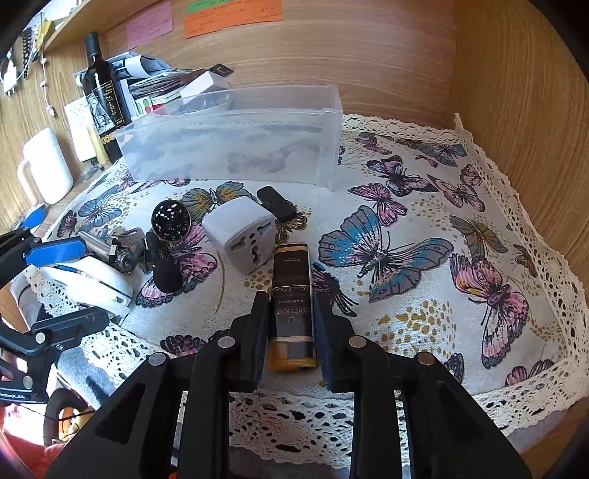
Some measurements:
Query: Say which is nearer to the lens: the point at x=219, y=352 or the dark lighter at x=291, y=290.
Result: point at x=219, y=352
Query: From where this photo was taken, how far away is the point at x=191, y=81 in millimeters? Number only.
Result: 309
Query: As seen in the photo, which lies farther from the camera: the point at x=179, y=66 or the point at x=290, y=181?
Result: point at x=179, y=66
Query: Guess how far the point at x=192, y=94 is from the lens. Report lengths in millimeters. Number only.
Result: 322
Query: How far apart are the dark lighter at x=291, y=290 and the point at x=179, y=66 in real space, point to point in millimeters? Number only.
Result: 530
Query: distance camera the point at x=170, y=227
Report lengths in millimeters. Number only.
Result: 159
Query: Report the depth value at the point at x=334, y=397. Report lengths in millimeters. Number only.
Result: 86
